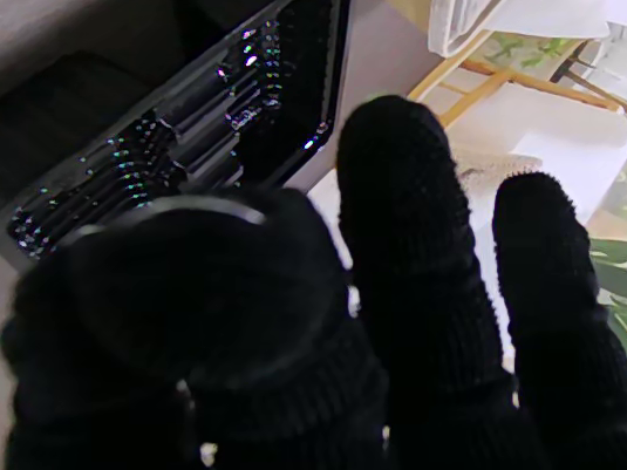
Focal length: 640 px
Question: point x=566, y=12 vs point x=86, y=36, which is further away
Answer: Point x=566, y=12

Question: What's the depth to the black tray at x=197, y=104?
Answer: Around 24 cm

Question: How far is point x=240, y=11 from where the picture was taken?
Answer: Around 23 cm

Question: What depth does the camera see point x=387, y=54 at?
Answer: Around 45 cm

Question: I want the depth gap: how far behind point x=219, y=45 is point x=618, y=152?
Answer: Around 29 cm

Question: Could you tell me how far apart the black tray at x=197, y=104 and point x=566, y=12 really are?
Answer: Around 47 cm

